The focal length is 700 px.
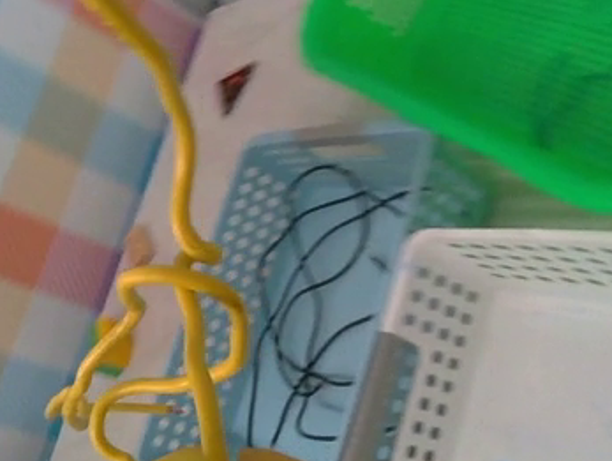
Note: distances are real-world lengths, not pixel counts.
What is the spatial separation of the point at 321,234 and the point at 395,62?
15.9 centimetres

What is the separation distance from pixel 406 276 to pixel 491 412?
101mm

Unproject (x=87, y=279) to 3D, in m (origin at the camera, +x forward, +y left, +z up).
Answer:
(0.900, 0.292, -0.066)

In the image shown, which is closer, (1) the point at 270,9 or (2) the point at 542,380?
(2) the point at 542,380

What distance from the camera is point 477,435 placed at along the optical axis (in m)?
0.441

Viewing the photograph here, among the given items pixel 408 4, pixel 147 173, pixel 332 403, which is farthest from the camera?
pixel 147 173

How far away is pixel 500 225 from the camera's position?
0.490 m

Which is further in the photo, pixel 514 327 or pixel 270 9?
pixel 270 9

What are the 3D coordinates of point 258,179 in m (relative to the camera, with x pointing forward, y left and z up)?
(0.606, 0.043, 0.045)

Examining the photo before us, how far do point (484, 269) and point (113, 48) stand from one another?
25.85 inches

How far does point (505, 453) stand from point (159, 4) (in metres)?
0.771

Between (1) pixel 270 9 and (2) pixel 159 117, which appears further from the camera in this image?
(2) pixel 159 117

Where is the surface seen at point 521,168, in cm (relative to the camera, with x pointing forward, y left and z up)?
(37.1, -10.9, 3.2)

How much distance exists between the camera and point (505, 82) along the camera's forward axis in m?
0.527

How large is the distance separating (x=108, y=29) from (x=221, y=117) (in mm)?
235

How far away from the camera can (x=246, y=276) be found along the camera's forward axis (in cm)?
60.1

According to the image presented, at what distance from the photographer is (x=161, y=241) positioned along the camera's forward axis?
2.653 ft

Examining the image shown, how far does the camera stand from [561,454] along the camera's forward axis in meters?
0.401

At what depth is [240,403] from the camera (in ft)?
1.966

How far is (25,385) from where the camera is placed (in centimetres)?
84.8

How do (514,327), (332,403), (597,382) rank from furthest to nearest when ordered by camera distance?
(332,403) → (514,327) → (597,382)

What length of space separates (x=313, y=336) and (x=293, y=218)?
0.382ft

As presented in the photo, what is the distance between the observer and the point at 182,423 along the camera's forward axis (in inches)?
22.47
